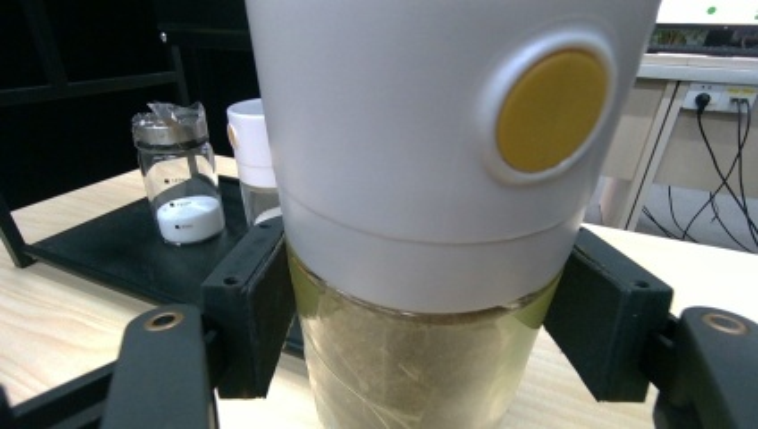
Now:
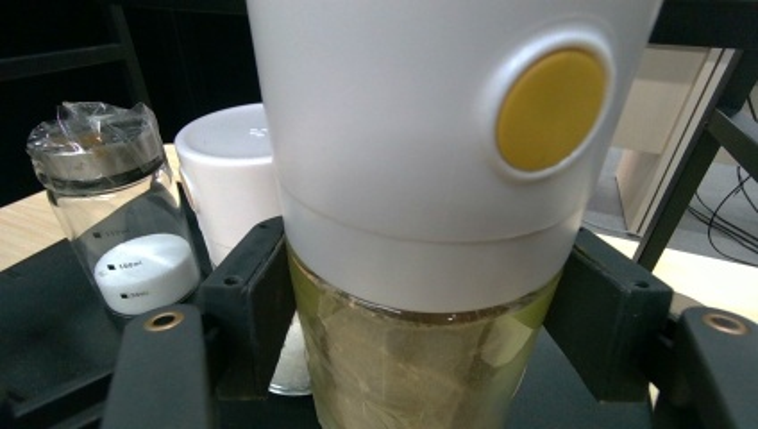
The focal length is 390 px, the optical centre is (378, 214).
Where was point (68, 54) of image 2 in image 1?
[144, 76]
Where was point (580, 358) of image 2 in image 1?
on the gripper
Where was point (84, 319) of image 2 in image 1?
[148, 245]
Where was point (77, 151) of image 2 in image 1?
[162, 126]
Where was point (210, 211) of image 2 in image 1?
[244, 146]
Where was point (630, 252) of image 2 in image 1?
hidden
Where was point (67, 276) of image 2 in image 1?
[133, 223]
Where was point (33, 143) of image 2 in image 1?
[136, 122]
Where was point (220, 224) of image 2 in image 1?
[249, 153]
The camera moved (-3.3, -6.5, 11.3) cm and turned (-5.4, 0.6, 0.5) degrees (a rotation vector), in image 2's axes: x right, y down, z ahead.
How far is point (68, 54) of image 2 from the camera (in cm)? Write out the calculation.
Same point in image 1: (144, 76)
Lens distortion: small
Without the rotation = (144, 76) rotated by (5.4, -0.6, -0.5) degrees = (128, 34)
Shift in x = 128 - 68 = 60 px
Pixels from centre = 128 - 378 = -250 px
Depth = (focal length * move right - pixels from centre * move ahead) / shift = (390 * (-3.3) - (-250) * 11.3) / 60 = (-1287 - (-2825)) / 60 = 1538 / 60 = 25.6 cm
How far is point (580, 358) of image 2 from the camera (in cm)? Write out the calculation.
Same point in image 1: it moves with the camera, so can't triangulate
Depth by eye: about 7.5 cm
